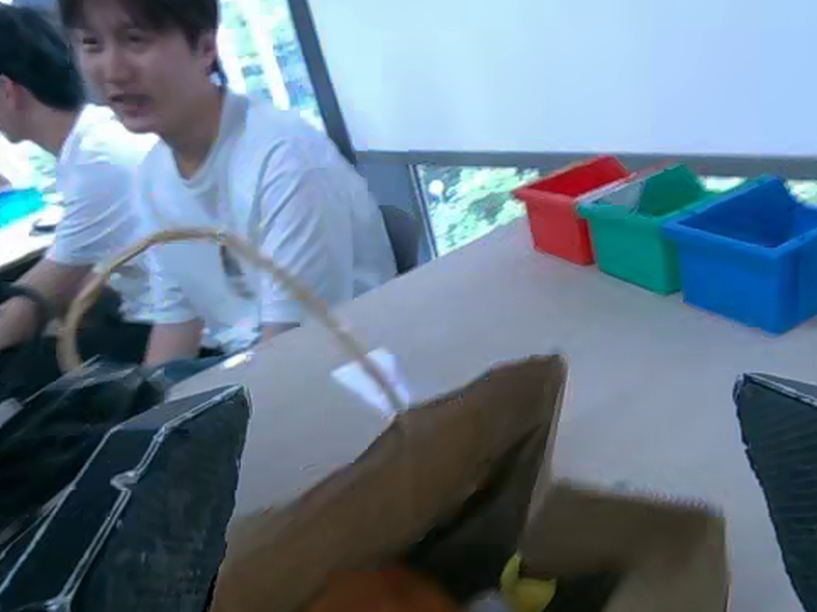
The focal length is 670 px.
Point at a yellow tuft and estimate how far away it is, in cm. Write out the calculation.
Location: (524, 590)
Opposite edges: (500, 576), (545, 606)
Apparent span = √((545 − 500)² + (606 − 576)²) = 54 px
Physical span ≈ 2.1 cm
Depth = focal length × physical span / apparent span = 670 × 2.1 / 54 = 26.1 cm
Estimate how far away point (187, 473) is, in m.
0.079
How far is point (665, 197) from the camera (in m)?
0.670
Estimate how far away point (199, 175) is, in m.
0.936
